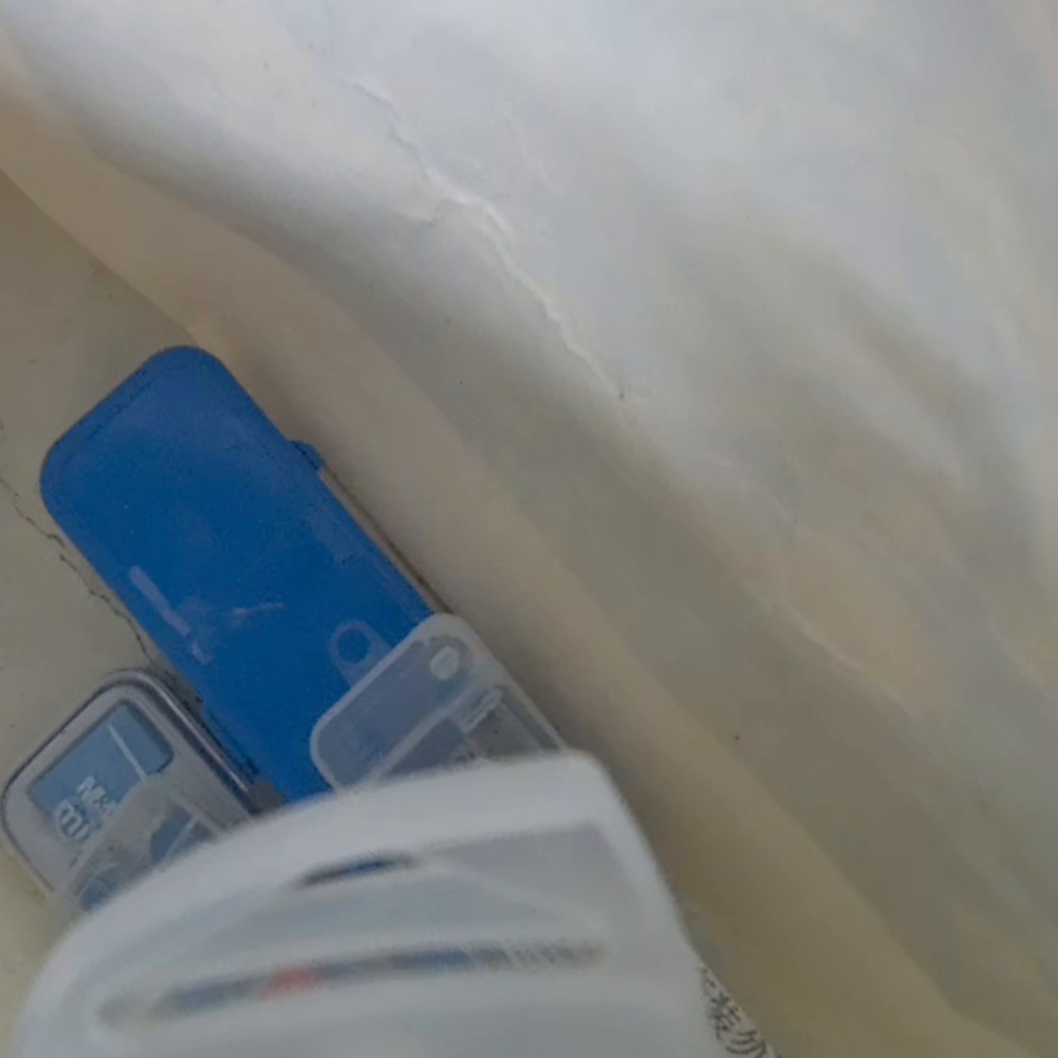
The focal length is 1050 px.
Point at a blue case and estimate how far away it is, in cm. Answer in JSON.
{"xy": [182, 490], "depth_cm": 22.9}
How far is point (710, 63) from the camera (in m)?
0.095
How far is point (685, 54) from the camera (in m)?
0.097
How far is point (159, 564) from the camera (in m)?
0.228
